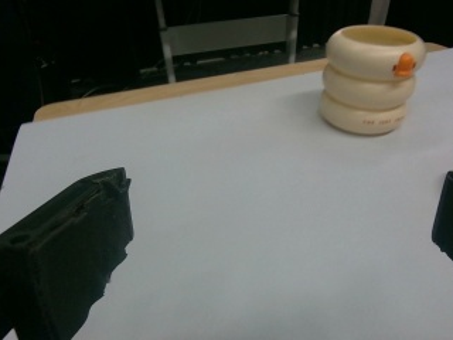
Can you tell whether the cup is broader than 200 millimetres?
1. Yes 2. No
2. No
